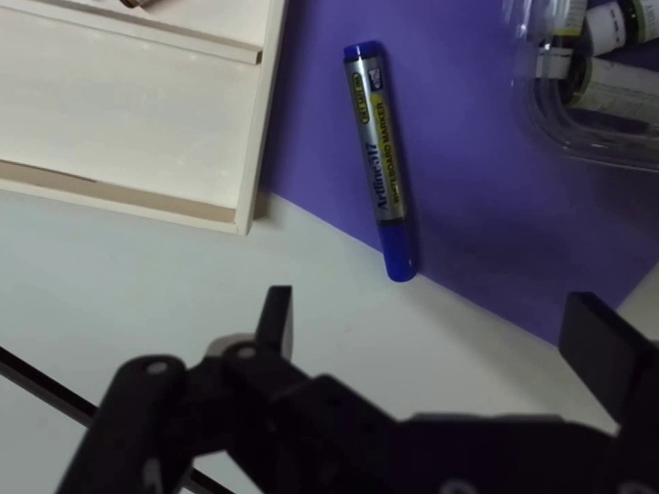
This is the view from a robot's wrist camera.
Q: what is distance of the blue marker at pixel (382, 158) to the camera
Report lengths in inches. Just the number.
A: 10.1
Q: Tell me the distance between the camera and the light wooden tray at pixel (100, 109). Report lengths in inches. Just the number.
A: 10.6
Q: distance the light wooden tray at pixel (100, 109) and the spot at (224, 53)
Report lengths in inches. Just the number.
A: 3.2
